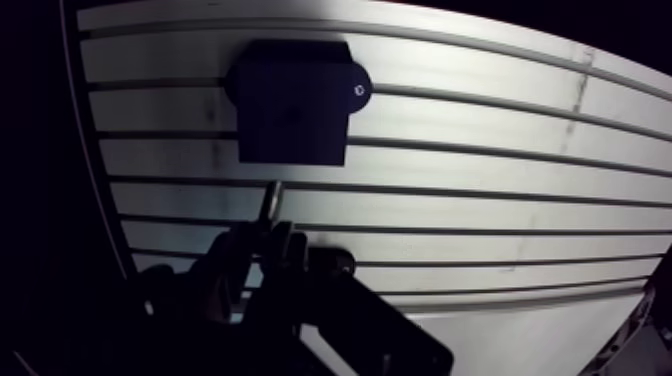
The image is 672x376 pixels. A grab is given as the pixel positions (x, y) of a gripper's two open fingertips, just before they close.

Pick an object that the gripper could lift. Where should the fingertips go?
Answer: [[234, 97], [357, 101]]

